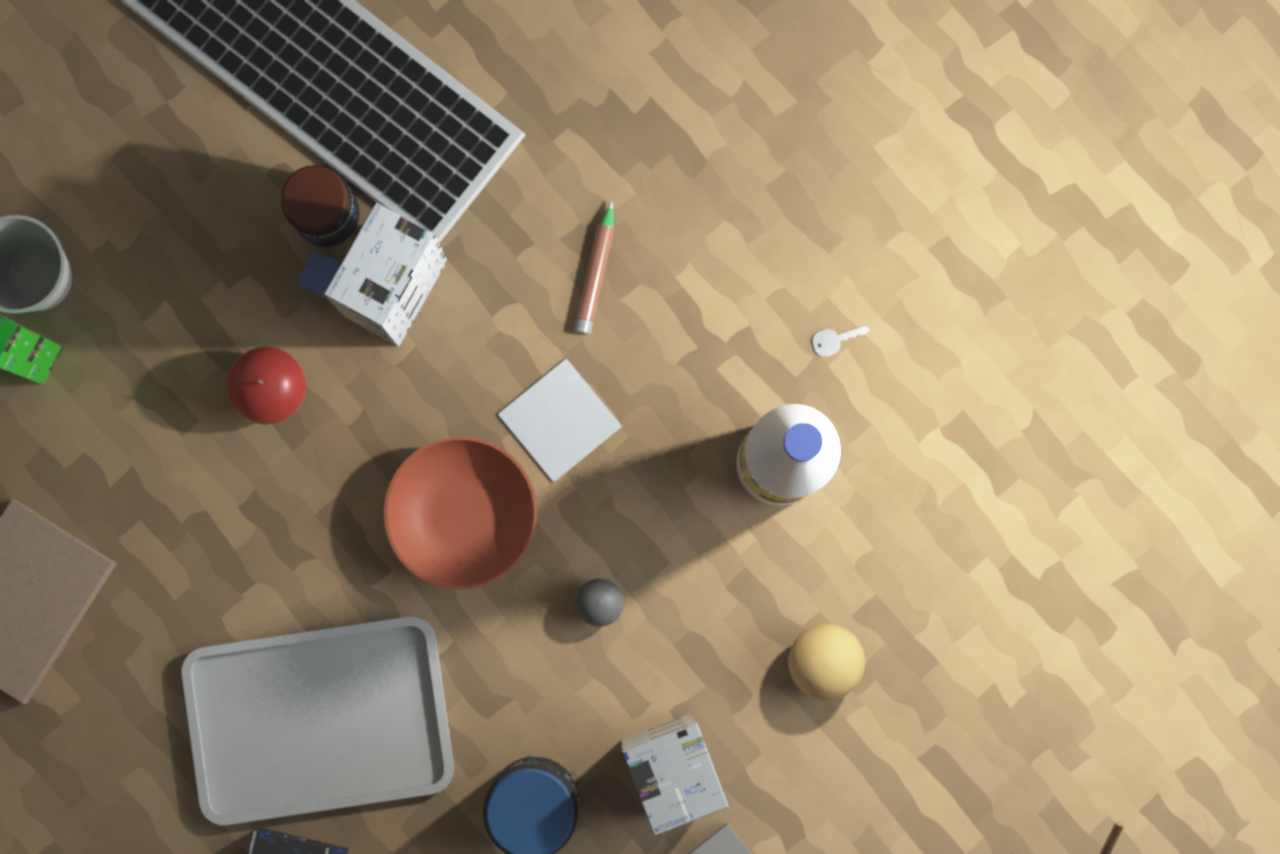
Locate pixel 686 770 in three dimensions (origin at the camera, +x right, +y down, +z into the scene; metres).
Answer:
(0.038, 0.278, 2.139)

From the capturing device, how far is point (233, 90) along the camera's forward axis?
2374 mm

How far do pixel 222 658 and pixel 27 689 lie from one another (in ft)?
0.560

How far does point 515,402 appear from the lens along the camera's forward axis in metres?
2.354

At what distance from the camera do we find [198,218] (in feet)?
7.762

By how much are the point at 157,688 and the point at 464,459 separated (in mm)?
338

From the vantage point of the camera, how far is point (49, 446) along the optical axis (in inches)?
92.53

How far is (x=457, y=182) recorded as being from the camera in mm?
2353

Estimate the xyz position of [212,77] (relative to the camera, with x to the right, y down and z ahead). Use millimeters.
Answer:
(-384, -314, 2375)

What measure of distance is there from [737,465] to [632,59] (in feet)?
1.242

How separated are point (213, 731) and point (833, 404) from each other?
2.038ft

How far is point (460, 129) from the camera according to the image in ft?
7.742

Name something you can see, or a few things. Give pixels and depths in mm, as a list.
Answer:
- key (833, 340): 2361 mm
- jar (532, 807): 2187 mm

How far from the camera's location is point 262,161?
2.370 metres

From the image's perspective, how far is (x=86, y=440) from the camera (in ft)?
7.713
